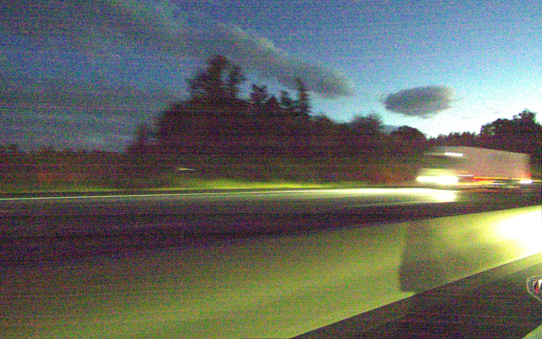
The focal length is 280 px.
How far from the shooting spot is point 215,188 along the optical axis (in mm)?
20910

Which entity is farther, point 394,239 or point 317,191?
point 317,191

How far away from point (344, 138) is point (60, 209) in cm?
5464

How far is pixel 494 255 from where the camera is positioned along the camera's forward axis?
463 centimetres

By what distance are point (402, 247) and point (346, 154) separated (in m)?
48.1

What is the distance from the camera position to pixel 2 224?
7.29 m

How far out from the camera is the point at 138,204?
457 inches

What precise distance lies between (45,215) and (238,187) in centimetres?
1440

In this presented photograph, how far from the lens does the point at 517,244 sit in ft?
16.9

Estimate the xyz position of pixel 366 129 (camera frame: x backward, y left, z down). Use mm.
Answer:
(-64034, -21439, -9304)

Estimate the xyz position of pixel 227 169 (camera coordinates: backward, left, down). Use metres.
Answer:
(-27.33, 4.50, -0.18)

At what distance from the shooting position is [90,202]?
11.8 m

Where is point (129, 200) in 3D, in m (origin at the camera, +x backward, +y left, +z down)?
(-12.59, 6.50, 1.28)

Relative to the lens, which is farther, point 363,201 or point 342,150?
point 342,150

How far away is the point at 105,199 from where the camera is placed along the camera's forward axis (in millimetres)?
13181

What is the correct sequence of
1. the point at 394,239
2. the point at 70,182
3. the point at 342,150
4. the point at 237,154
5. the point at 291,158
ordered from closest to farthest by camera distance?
the point at 394,239, the point at 70,182, the point at 237,154, the point at 291,158, the point at 342,150

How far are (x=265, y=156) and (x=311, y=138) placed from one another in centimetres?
1715

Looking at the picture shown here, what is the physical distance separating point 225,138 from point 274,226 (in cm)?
4140

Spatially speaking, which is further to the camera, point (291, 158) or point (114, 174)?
point (291, 158)

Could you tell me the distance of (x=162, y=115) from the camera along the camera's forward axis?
46726 millimetres

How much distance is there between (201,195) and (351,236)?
13.2m

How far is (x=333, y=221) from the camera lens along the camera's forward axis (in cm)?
518

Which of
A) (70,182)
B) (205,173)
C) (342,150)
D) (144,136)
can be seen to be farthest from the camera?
(342,150)
